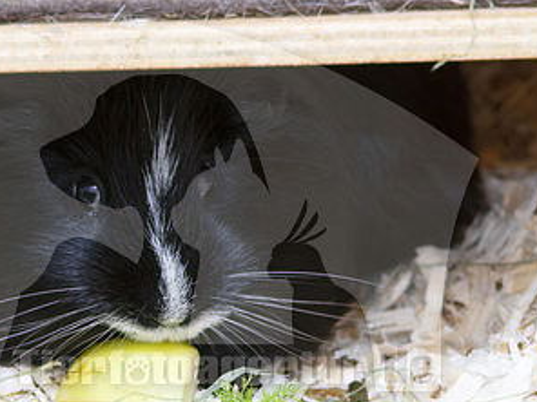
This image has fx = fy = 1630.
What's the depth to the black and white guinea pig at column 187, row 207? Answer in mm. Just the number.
490
